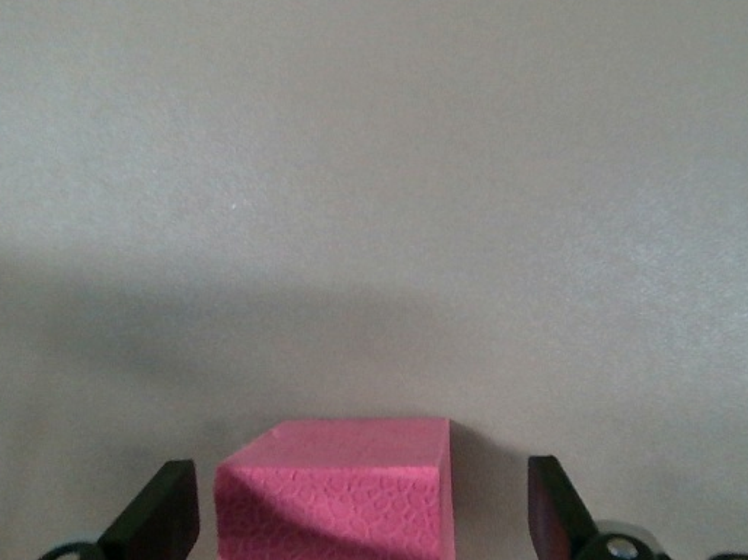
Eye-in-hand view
What 3D move, in the hand's own frame, puts the fingertips on the magenta cube at column 336, row 514 in cm? Answer in a sentence.
The fingertips need to go 0.5 cm left, 0.0 cm down and 2.5 cm back.
